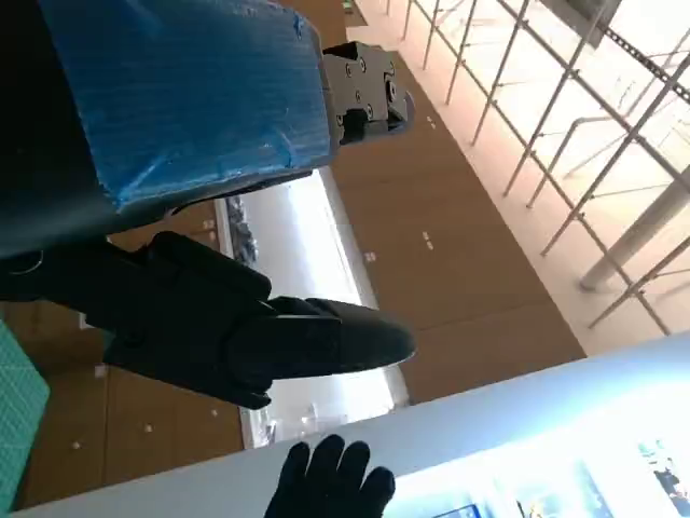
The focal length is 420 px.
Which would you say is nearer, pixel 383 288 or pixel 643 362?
pixel 643 362

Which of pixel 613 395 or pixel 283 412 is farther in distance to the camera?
pixel 283 412

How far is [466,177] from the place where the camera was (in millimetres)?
2462

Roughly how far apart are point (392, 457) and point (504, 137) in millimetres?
2743

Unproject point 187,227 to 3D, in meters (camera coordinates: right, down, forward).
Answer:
(-0.850, -0.188, 2.293)

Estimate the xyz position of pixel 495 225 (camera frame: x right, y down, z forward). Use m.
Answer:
(0.809, -0.196, 2.252)

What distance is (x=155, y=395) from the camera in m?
1.727

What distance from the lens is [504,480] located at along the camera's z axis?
3.382ft

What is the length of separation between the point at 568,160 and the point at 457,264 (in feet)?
4.552

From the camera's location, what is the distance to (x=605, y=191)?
2.707 m

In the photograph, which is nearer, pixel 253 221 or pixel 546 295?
pixel 546 295

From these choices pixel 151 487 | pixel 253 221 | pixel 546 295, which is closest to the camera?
pixel 151 487

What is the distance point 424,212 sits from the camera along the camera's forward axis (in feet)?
7.548

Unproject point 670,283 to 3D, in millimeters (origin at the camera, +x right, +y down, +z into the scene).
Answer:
(1877, 123, 2406)

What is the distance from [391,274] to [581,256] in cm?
136.2

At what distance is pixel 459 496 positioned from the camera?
1054mm

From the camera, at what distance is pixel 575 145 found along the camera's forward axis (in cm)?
284.6

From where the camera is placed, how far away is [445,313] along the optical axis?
6.357 ft

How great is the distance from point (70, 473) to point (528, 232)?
2.689 m

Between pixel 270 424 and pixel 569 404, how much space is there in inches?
54.02

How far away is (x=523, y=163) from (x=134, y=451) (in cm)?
279.0

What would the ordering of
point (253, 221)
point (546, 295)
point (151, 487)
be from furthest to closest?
1. point (253, 221)
2. point (546, 295)
3. point (151, 487)

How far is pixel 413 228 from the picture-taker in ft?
7.329
